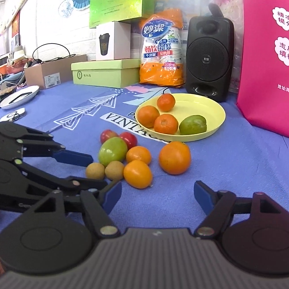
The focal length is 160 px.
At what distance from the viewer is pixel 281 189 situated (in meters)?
0.162

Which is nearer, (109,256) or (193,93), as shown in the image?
(109,256)

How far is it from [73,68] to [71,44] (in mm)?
326

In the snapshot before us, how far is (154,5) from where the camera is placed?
0.427 m

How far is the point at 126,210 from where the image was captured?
169 millimetres

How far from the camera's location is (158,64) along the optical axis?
0.474 meters

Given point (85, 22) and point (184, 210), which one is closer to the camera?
point (184, 210)

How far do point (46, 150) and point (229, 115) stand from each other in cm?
35.0

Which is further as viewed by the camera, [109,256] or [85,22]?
[85,22]

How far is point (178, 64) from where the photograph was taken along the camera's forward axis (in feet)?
1.515

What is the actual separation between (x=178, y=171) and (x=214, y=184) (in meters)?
0.050

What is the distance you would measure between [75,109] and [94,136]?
15.2cm

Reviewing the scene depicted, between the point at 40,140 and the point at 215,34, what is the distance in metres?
0.431

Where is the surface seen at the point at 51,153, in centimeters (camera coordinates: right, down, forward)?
(-11.8, 1.2, 18.5)

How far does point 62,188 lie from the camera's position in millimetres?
137

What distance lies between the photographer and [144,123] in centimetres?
30.5

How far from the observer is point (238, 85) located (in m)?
0.456

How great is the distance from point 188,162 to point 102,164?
0.374 feet

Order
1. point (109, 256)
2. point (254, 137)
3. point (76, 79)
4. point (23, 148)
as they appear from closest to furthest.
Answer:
point (109, 256) < point (23, 148) < point (254, 137) < point (76, 79)

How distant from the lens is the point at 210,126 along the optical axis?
294mm

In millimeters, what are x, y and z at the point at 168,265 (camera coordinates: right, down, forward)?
(7, 37, 39)

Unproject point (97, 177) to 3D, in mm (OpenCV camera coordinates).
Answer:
(-59, 40, 197)

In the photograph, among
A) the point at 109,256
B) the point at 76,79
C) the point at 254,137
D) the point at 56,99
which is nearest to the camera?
the point at 109,256
